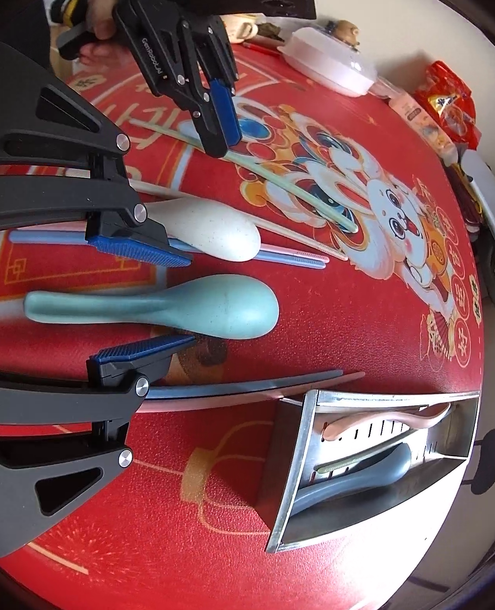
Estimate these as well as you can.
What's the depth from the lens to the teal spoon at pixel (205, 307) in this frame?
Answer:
Approx. 116 mm.
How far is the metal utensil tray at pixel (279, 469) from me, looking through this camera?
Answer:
Approx. 105 mm.
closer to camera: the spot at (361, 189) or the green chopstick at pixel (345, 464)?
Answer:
The green chopstick at pixel (345, 464).
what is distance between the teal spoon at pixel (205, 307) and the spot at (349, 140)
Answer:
Approx. 307 mm.
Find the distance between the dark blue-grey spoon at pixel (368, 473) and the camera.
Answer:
Approx. 133 mm.
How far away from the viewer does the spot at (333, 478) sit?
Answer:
Approx. 131 mm.
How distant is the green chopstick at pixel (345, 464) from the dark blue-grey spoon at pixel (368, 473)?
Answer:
Approx. 27 mm.
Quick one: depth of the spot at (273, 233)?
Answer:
Approx. 164 mm.
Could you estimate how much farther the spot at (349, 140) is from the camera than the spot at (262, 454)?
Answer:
Approx. 124 mm.
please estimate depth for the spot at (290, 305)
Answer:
Approx. 154 mm.
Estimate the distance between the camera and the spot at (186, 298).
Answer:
Approx. 117 mm.
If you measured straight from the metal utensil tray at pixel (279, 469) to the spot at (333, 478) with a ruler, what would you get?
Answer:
Approx. 65 mm.
